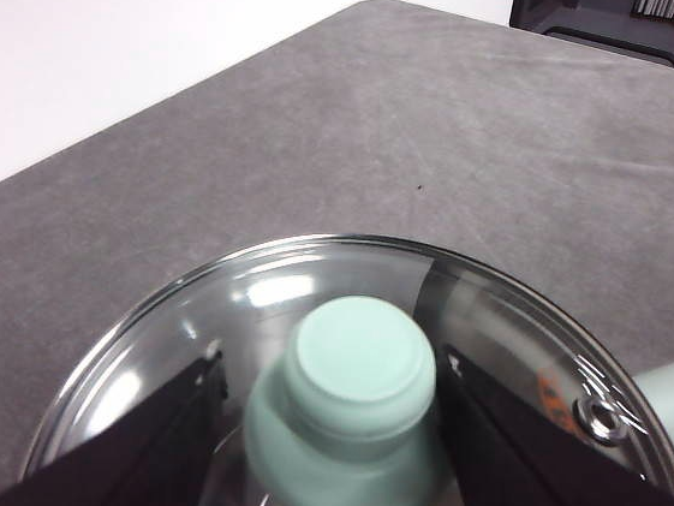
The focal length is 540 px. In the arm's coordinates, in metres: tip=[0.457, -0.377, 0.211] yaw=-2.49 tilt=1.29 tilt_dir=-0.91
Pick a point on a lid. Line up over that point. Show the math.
Lid: at (239, 307)
Spot straight below the gripper: (335, 364)
Error right in the image ≈ -0.032 m
Error up in the image ≈ 0.048 m
Image right, in the arm's axes = (cos(yaw), sin(yaw)) = (cos(-2.49), sin(-2.49)) = (-0.795, -0.606)
Image up, in the arm's axes = (-sin(yaw), cos(yaw)) = (0.606, -0.795)
Move = error right × image right + error up × image up = -0.032 × (-0.795, -0.606) + 0.048 × (0.606, -0.795) = (0.055, -0.019) m
New position = tip + move = (0.457, -0.377) + (0.055, -0.019) = (0.512, -0.396) m
Length of the move = √(0.055² + (-0.019)²) = 0.058 m
Lined up before moving (within 0.02 m)? 0.058 ≥ 0.02, so no
